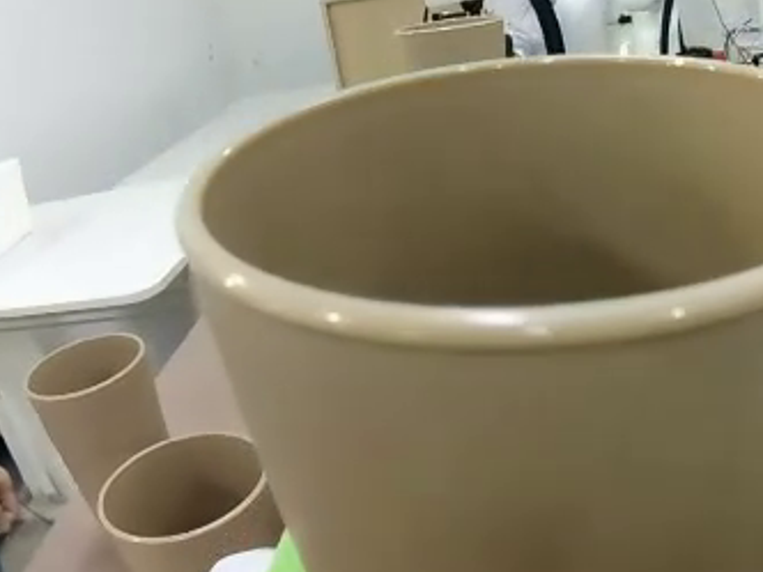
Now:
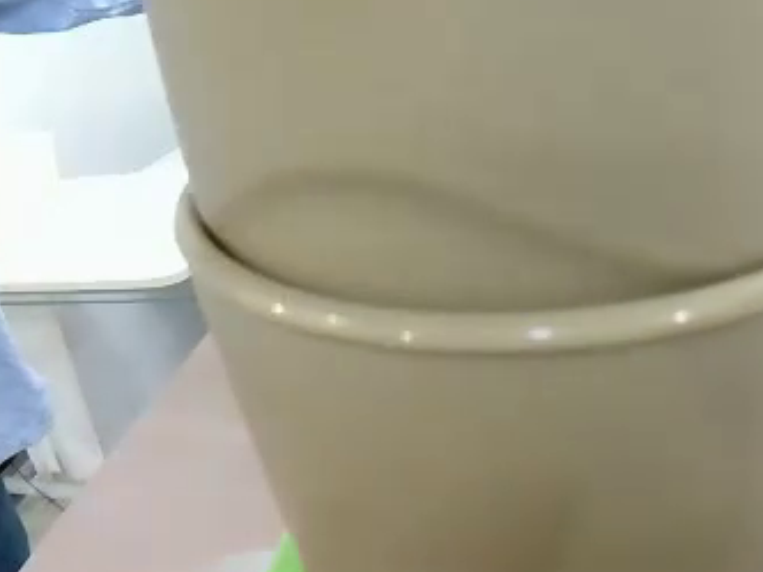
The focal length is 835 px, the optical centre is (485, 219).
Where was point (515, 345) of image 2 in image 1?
moved
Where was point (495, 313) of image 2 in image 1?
moved
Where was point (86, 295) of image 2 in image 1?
[61, 317]
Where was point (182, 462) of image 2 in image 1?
hidden
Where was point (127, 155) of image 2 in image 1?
[96, 175]
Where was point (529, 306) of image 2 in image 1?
moved
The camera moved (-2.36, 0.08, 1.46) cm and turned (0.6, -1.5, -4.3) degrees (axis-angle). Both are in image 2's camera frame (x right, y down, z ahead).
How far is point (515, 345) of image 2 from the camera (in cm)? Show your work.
In image 1: it moved, so can't triangulate
Depth ~ 6.3 cm
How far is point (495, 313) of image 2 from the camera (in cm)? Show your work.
In image 1: it moved, so can't triangulate
Depth ~ 6.5 cm
